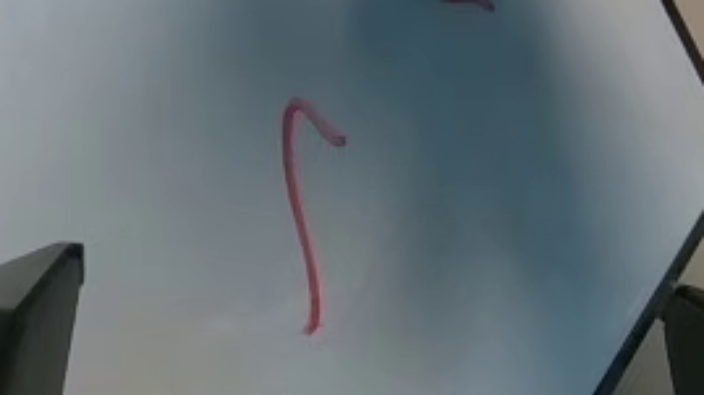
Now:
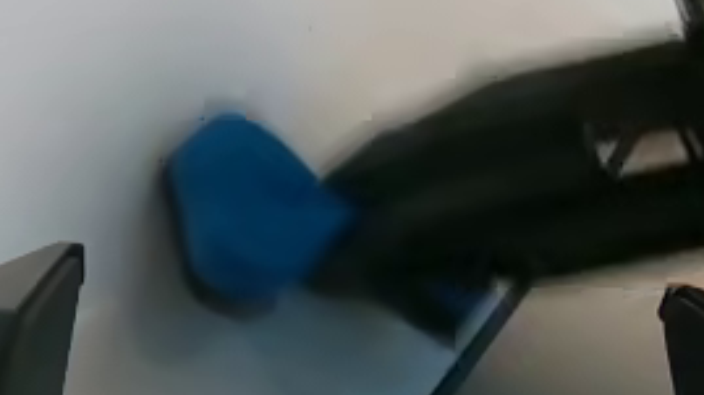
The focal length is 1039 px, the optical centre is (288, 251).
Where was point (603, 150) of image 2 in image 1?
moved
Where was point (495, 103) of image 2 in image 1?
moved
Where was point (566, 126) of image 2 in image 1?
moved
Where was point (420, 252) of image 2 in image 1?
moved
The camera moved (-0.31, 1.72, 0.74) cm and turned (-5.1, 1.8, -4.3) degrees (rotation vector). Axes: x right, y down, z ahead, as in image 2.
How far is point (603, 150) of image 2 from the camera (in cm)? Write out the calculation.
Match in image 1: it moved, so can't triangulate
Estimated depth ≈ 18.9 cm
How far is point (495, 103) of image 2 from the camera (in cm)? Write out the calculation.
Match in image 1: it moved, so can't triangulate
Estimated depth ≈ 20.0 cm
